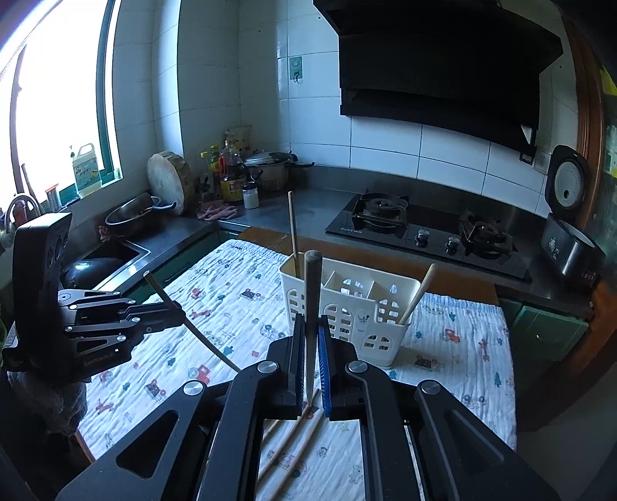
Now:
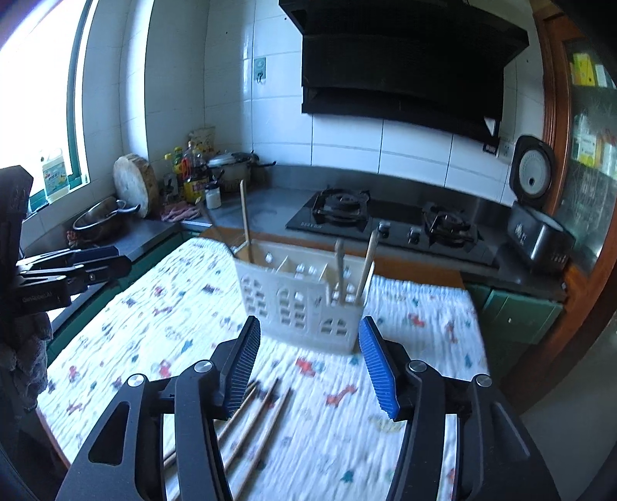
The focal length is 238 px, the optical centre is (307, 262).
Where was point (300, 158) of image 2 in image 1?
[339, 160]
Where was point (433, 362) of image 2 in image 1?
[465, 379]
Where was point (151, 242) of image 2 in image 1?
[187, 241]
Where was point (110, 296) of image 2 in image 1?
[143, 293]
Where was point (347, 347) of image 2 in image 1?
[387, 361]
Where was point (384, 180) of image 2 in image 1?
[422, 185]
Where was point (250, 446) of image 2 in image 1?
[287, 454]
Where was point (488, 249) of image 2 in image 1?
[522, 261]
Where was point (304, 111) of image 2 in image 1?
[342, 112]
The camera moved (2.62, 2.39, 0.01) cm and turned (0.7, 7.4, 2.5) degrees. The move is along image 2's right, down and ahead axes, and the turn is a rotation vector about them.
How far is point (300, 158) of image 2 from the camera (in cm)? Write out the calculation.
Match in image 1: (339, 160)
Lens distortion: too large to triangulate
Depth ≈ 110.0 cm
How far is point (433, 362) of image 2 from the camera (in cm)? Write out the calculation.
Match in image 1: (465, 379)
Lens distortion: too large to triangulate
Depth ≈ 32.9 cm
